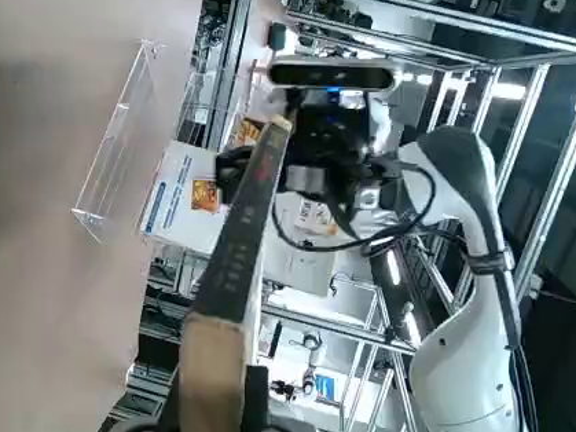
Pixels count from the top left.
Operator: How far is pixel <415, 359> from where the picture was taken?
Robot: 65.4 centimeters
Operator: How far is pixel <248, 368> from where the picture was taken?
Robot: 14.0 centimeters
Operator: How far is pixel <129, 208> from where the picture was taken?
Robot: 102.7 centimeters
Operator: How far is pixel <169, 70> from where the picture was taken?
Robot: 105.6 centimeters
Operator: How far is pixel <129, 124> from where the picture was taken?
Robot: 90.7 centimeters
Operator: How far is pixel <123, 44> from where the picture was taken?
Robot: 79.2 centimeters
